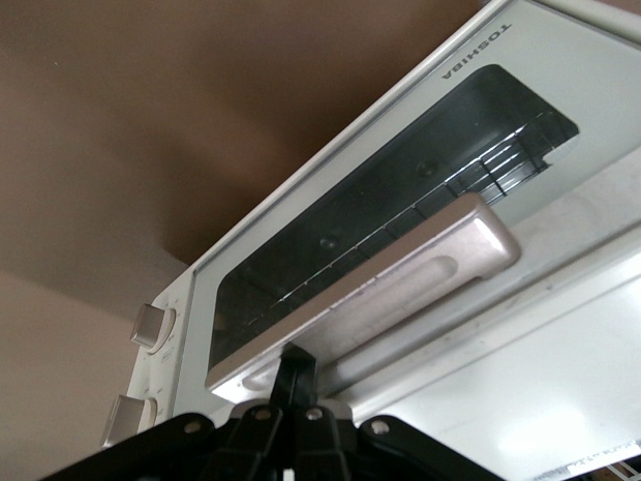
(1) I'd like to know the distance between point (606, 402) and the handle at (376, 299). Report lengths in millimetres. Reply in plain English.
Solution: From point (606, 402) to the handle at (376, 299) it is 121mm.
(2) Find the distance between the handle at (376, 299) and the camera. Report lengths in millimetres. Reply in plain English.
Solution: The handle at (376, 299) has a depth from the camera of 135mm.
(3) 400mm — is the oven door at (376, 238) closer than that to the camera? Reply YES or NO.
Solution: YES
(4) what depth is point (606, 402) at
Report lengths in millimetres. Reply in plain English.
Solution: Along the camera's viewing axis, point (606, 402) is 168mm out.
